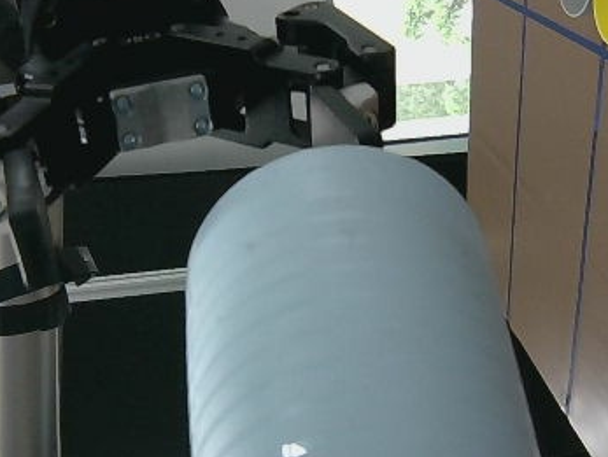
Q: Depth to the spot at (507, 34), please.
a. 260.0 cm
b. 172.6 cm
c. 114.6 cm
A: c. 114.6 cm
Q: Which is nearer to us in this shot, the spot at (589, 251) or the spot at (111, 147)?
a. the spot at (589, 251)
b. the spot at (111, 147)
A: b. the spot at (111, 147)
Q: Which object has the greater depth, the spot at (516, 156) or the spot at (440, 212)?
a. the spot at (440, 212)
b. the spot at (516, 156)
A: b. the spot at (516, 156)
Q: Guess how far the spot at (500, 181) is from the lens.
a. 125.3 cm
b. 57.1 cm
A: a. 125.3 cm
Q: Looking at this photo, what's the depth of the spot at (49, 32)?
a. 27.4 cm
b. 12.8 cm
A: a. 27.4 cm
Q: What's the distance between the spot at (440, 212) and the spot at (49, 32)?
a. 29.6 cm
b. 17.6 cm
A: b. 17.6 cm
